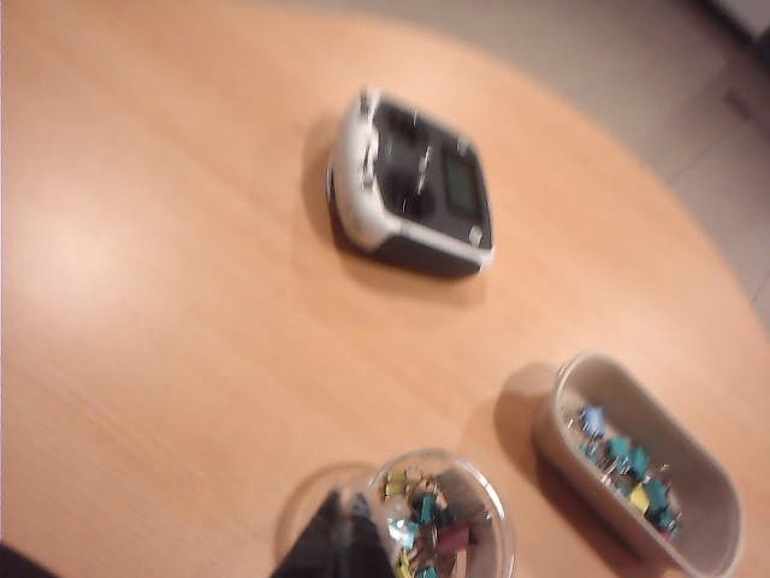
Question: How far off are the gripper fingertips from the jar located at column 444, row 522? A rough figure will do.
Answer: 29 centimetres

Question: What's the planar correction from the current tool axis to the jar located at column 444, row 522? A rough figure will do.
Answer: 4 centimetres right, 22 centimetres down

